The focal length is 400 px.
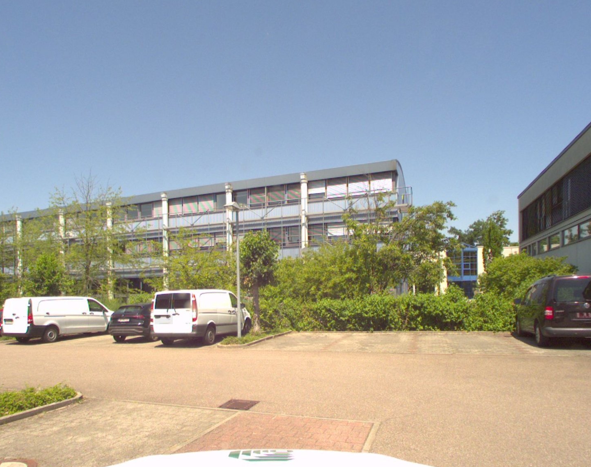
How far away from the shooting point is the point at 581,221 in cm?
2325

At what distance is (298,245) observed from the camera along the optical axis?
29.3 meters

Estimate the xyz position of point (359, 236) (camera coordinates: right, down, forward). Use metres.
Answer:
(2.79, 0.20, 18.73)

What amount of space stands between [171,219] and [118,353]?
22.8 metres

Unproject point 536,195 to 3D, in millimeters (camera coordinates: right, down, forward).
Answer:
(17769, -2554, 32801)

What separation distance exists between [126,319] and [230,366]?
7105 mm

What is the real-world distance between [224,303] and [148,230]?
69.3 ft

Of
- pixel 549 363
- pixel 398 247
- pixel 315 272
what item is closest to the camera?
pixel 549 363

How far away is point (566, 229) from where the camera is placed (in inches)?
1024

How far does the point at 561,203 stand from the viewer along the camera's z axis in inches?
1070

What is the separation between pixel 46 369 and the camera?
29.7ft

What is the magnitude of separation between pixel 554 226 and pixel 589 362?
2262 centimetres

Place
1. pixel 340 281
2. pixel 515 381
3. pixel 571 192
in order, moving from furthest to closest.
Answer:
pixel 571 192 → pixel 340 281 → pixel 515 381

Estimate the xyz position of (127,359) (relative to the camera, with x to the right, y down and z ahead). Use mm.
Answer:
(-4696, 3403, 10245)

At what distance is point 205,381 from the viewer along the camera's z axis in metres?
7.29

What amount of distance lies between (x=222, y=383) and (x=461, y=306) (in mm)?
10623

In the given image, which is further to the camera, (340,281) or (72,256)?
(72,256)

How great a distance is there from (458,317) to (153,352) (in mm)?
10796

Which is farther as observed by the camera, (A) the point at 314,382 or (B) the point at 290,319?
(B) the point at 290,319

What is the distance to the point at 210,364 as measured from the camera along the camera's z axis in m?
9.10

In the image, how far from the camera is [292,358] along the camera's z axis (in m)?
9.80

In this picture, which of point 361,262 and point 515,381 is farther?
point 361,262

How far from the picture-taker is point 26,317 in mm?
14174
